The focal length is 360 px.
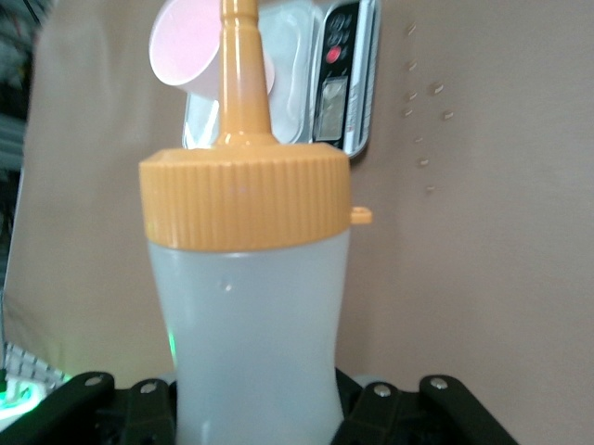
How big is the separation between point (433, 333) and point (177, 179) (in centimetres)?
25.9

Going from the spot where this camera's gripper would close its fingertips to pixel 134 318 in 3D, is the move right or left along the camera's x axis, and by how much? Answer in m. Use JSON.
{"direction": "left", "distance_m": 0.196}

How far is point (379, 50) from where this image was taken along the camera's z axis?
321 mm

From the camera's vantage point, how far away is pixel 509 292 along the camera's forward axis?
254mm

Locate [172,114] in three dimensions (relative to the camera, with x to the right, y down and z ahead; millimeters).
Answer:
(-159, -137, 448)

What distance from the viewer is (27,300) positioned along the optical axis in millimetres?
580

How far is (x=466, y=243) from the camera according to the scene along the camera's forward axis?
27.1cm

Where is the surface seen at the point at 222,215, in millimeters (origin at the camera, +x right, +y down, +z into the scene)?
(-15, -2, 69)

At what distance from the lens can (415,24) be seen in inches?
12.07

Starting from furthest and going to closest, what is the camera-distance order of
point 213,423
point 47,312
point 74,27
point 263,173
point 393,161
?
point 74,27 > point 47,312 > point 393,161 > point 213,423 > point 263,173

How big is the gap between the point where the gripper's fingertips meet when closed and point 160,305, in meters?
0.307

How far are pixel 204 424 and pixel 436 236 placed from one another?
0.237 meters

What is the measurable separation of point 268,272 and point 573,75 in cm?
28.7

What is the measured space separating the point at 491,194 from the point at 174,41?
268mm

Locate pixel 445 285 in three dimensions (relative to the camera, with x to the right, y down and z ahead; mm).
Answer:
(112, 47, 275)

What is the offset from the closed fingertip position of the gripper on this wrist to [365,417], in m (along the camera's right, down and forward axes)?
(0.029, -0.005, -0.064)

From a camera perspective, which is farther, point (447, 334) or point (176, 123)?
point (176, 123)

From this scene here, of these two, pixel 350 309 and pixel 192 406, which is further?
pixel 350 309

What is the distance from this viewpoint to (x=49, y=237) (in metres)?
0.565

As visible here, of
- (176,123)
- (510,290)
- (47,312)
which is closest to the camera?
(510,290)

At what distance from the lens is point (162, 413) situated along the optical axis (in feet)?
0.307

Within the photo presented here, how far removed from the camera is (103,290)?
483 millimetres

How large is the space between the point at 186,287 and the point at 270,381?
0.029m

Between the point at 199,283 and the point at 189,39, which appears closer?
the point at 199,283

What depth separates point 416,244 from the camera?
0.289 m

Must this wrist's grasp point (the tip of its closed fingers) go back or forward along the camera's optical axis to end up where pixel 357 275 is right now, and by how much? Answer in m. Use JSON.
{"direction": "forward", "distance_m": 0.146}

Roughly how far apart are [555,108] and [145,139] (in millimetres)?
442
